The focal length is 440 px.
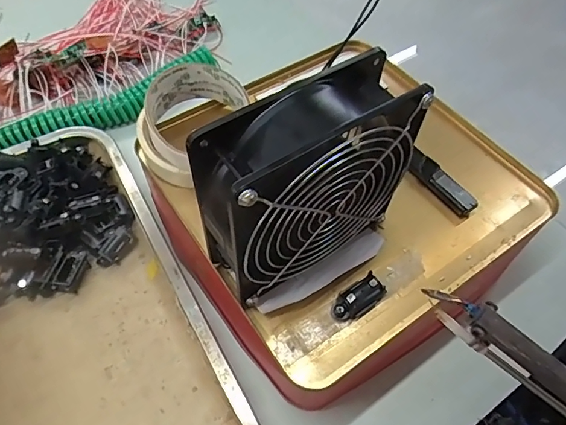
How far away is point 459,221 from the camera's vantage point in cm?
31.3

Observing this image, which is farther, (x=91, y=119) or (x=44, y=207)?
(x=91, y=119)

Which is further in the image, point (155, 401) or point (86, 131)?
point (86, 131)

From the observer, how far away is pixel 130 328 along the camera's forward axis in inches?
12.90

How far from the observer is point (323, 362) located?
0.844 feet

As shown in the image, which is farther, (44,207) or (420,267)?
(44,207)

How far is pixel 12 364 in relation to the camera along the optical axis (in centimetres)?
31.1

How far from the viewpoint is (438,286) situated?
288 millimetres

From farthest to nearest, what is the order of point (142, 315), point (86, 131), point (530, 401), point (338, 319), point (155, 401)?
point (530, 401) → point (86, 131) → point (142, 315) → point (155, 401) → point (338, 319)

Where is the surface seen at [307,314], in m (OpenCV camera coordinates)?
(0.015, 0.063, 0.274)

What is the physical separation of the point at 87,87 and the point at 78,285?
0.717 ft

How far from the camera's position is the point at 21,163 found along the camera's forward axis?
1.252 feet

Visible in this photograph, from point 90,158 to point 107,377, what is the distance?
0.199 meters

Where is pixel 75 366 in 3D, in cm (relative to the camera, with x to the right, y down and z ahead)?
(-14.5, 10.8, 31.0)

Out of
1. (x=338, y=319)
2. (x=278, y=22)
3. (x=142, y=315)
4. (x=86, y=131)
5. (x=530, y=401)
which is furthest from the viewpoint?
(x=530, y=401)

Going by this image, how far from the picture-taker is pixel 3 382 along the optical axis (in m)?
0.304

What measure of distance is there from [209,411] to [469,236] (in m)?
0.213

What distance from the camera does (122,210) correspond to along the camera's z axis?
36.0 centimetres

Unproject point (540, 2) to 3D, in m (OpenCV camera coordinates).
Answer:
(0.406, -0.331, 0.696)

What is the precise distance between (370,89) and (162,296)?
0.715 ft

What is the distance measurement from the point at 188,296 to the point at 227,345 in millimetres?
46

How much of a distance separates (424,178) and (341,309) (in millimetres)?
123

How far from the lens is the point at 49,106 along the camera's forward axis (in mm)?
436
